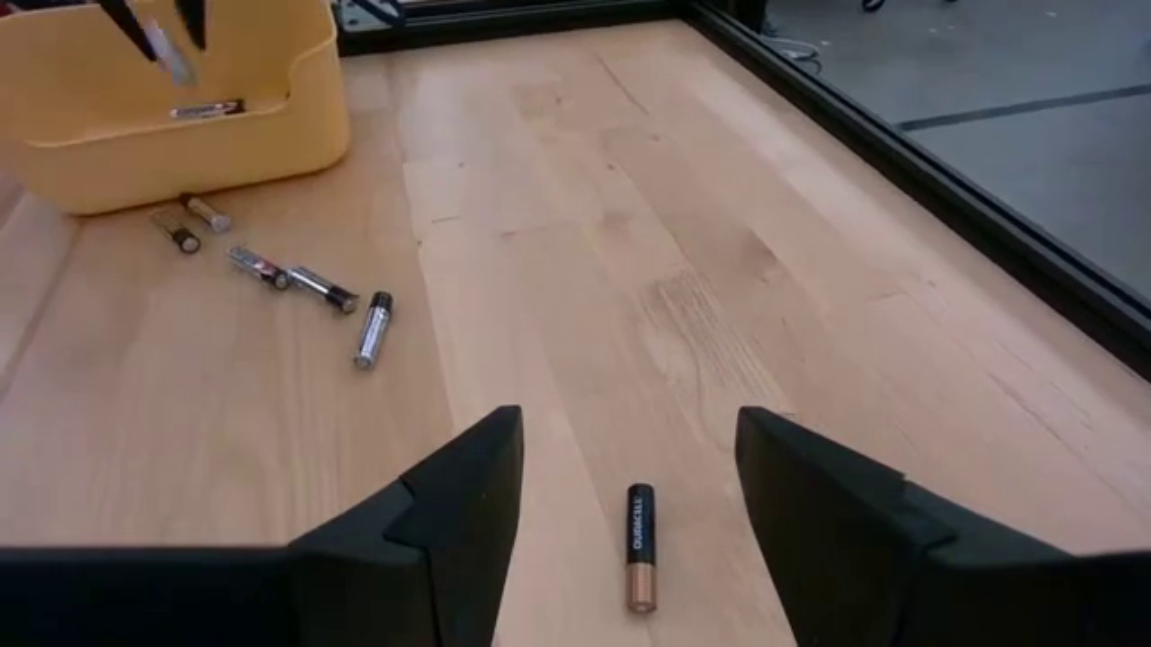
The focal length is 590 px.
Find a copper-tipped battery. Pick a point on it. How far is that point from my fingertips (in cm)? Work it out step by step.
Where the fingertips would meet: pixel (635, 425), depth ≈ 10.9 cm
Copper-tipped battery: pixel (641, 493), depth ≈ 21.8 cm
Ahead = object depth − fingertip depth = 21.8 − 10.9 = 10.9 cm
Right of the fingertips ≈ 1.3 cm
Down from the fingertips ≈ 4.4 cm
Total distance = √(ahead² + right² + down²) = √(10.9² + 1.3² + 4.4²) = 11.8 cm
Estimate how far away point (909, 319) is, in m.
0.29
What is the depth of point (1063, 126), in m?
2.27
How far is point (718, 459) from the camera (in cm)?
23.5
